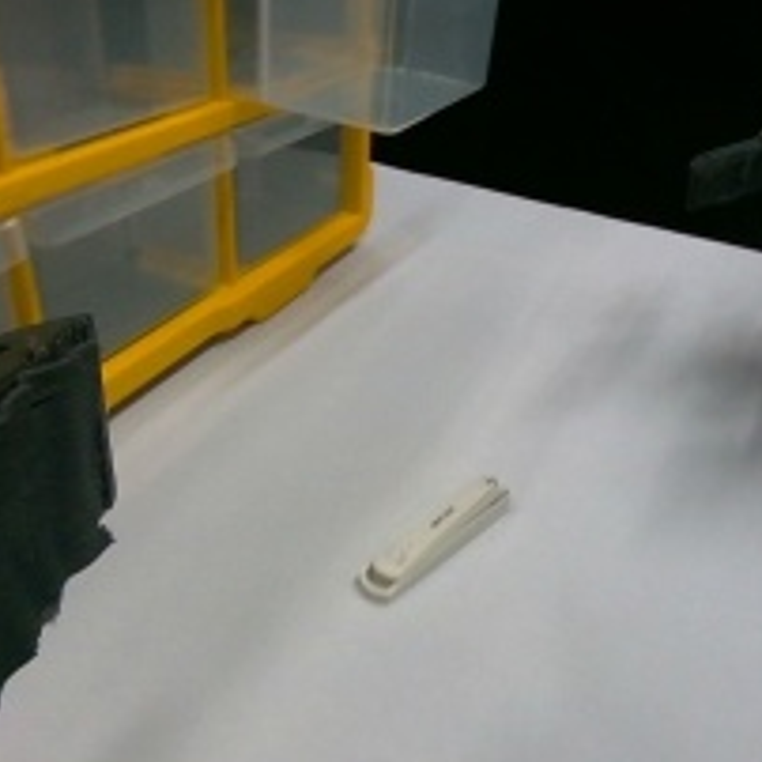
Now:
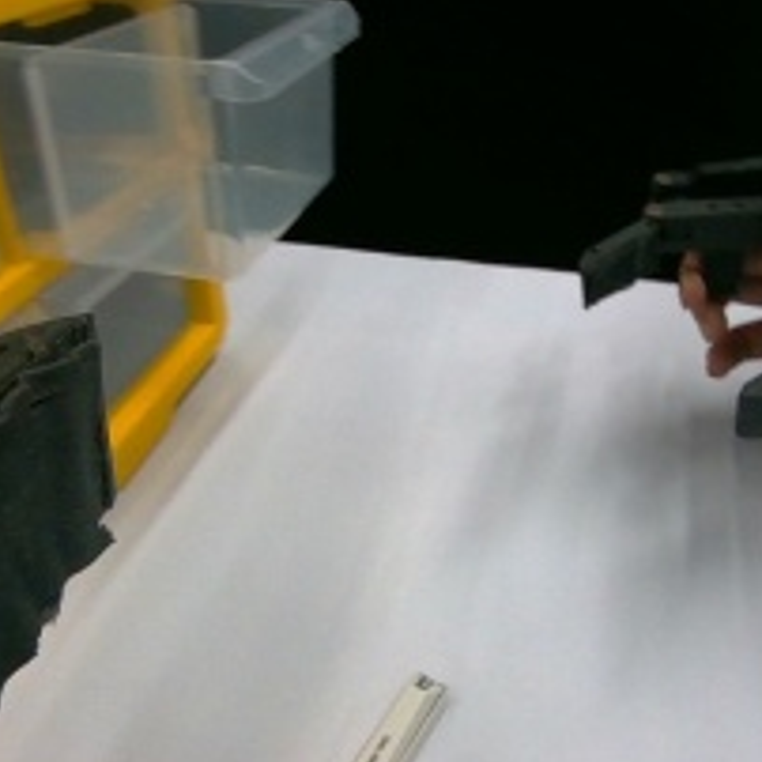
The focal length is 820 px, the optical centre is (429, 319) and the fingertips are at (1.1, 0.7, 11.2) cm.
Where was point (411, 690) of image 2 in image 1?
[479, 482]
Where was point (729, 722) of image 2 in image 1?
[755, 572]
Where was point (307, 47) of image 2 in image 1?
out of view
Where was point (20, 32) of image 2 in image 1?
out of view
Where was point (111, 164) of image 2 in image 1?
[303, 56]
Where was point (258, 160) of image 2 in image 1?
[426, 61]
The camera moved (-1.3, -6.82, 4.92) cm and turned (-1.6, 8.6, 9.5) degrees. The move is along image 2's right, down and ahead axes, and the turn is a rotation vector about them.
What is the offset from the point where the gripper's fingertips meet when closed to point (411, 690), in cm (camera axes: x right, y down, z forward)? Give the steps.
In image 1: (479, 482)
Lens distortion: small
With the camera's turn undone = (479, 482) rotated by (1.6, -8.6, -9.5) degrees = (381, 458)
Parallax in y = 458 - 690 = -232 px
Pixels from centre = 458 - 319 = 139 px
Depth = (focal length * move down - pixels from centre * move ahead) / parallax = (820 * (-6.82) - 139 * 4.92) / (-232) = (-5592.4 - 683.88) / (-232) = -6276.28 / (-232) = 27.1 cm
Right of the camera = (x - centre x) * depth / focal length = (411 - 429) * 27.1 / 820 = -0.6 cm
Down from the camera = (y - centre y) * depth / focal length = (690 - 319) * 27.1 / 820 = 12.3 cm
From the fingertips = (right, down, depth) - fingertips = (-0.6, 12.3, 27.1) - (1.1, 0.7, 11.2) = (-1.7, 11.6, 15.9) cm
Between the fingers? no
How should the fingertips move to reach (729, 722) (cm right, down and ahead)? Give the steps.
In image 1: (755, 572)
Lens distortion: small
With the camera's turn undone = (755, 572) rotated by (1.6, -8.6, -9.5) degrees = (651, 491)
Parallax in y = 491 - 722 = -231 px
Pixels from centre = 491 - 319 = 172 px
Depth = (focal length * move down - pixels from centre * move ahead) / parallax = (820 * (-6.82) - 172 * 4.92) / (-231) = (-5592.4 - 846.24) / (-231) = -6438.64 / (-231) = 27.9 cm
Right of the camera ~ 10.3 cm
Down from the camera ~ 13.9 cm
From the fingertips = (right, down, depth) - fingertips = (10.3, 13.9, 27.9) - (1.1, 0.7, 11.2) = (9.2, 13.2, 16.7) cm
Between the fingers? no
